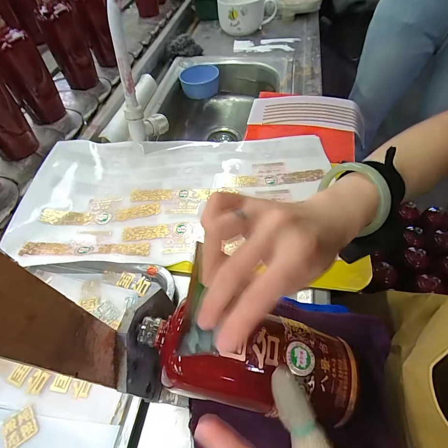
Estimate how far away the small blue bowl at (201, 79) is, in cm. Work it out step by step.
Opposite edges: (179, 79), (219, 79)
Physical size: about 11.2 cm
Apparent size = 219 - 179 = 40 px
Focal length: about 280 px
Distance = focal length * physical size / apparent size = 280 * 11.2 / 40 = 78.4 cm
